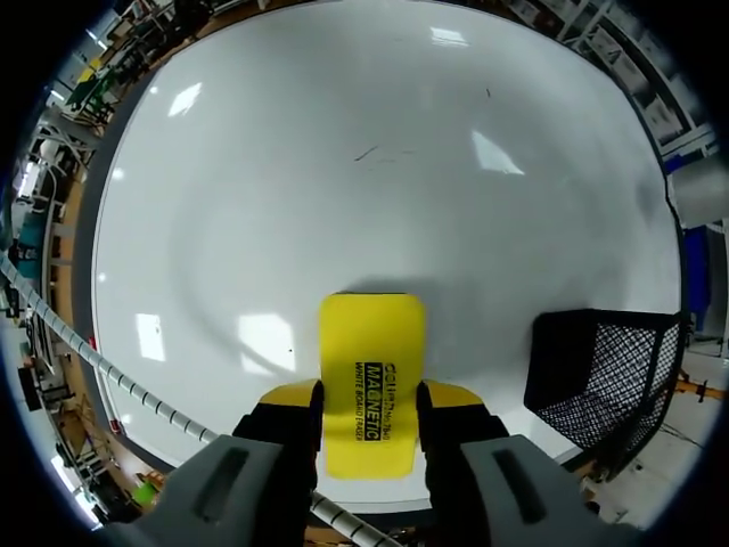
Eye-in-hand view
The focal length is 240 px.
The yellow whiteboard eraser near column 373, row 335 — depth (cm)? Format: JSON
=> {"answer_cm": 10.6}
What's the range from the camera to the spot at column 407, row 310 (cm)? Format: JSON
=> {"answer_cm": 10.8}
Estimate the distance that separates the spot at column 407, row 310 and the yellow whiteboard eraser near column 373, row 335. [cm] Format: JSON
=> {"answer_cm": 1.9}
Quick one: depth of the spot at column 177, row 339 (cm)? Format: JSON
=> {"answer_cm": 13.6}
